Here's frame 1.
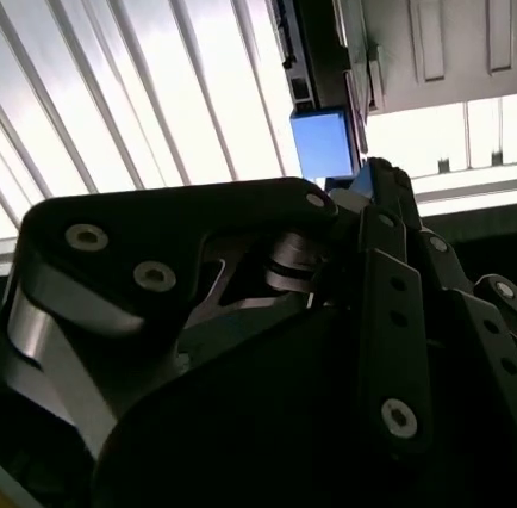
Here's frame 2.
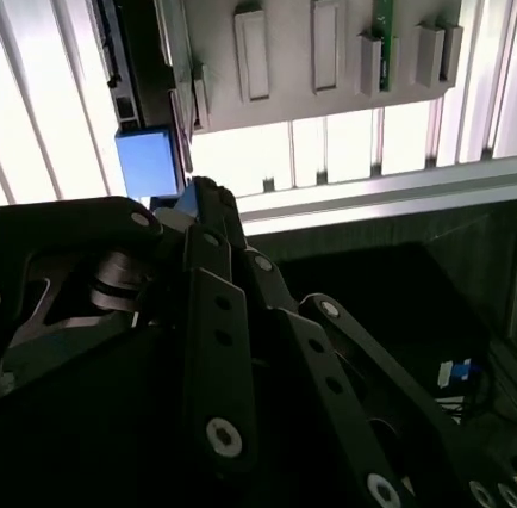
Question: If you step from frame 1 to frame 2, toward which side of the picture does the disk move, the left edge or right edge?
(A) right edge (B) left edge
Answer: B

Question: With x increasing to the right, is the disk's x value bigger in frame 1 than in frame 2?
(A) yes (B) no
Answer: A

